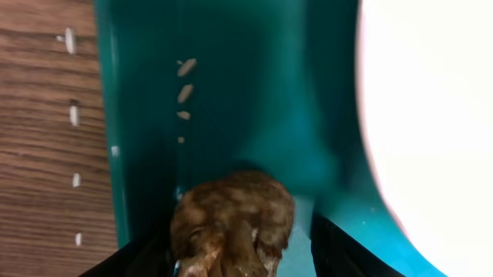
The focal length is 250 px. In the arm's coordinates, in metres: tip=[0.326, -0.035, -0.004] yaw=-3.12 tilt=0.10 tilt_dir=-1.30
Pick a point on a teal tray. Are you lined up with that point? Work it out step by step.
Teal tray: at (271, 106)
Going straight down, the gripper lands at: (245, 221)
Gap right in the picture: about 0.008 m
Gap up in the picture: about 0.047 m
Picture right, in the arm's axes = (cos(yaw), sin(yaw)) = (cos(-3.12), sin(-3.12)) = (-1.000, -0.022)
Picture up, in the arm's axes = (-sin(yaw), cos(yaw)) = (0.022, -1.000)
Move = gap right * picture right + gap up * picture up = 0.008 * (-1.000, -0.022) + 0.047 * (0.022, -1.000) = (-0.007, -0.047) m
Goal = tip + move = (0.326, -0.035) + (-0.007, -0.047) = (0.319, -0.082) m
Length of the move = sqrt((-0.007)^2 + (-0.047)^2) = 0.048 m
Lined up (within 0.02 m)? 0.048 >= 0.02, so no
